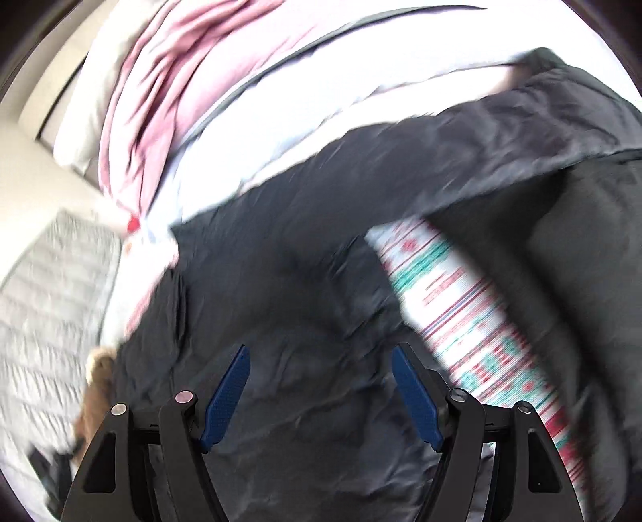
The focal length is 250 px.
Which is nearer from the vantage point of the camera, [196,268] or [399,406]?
[399,406]

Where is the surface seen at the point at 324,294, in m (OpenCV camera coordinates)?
(0.003, 0.011, 0.208)

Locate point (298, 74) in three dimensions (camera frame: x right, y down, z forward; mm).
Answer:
(-31, -273, 239)

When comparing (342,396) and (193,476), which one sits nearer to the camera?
(193,476)

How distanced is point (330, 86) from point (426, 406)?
1.103 feet

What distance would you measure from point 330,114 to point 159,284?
46.4 centimetres

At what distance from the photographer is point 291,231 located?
21.8cm

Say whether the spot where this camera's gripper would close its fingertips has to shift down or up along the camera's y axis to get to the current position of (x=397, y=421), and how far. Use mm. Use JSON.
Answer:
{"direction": "down", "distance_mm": 53}

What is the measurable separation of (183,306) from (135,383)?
0.577 ft

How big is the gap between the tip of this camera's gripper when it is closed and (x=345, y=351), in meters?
0.05

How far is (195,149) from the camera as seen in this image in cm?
34.1

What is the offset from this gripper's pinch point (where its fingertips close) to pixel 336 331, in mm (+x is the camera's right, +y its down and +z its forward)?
(10, 2, 58)

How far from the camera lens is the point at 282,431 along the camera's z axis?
0.536 ft

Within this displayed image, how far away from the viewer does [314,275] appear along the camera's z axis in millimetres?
225

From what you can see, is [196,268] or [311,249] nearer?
[311,249]

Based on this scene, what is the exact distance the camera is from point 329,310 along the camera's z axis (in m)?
0.20

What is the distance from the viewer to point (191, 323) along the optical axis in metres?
0.32

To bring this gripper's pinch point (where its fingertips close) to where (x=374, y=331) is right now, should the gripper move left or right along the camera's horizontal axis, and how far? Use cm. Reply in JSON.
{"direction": "right", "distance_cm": 3.8}

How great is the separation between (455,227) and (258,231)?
0.24m

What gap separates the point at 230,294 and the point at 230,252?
0.08 meters

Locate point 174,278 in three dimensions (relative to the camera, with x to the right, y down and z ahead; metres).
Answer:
(-0.300, -0.008, 0.440)

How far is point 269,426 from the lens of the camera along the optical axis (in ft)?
0.56

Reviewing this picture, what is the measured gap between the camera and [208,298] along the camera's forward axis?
12.51 inches

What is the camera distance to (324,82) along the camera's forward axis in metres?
0.24

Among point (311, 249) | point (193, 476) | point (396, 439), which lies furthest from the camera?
point (311, 249)

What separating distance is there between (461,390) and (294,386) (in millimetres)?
134

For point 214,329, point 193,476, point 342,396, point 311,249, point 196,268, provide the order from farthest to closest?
point 196,268
point 214,329
point 311,249
point 342,396
point 193,476
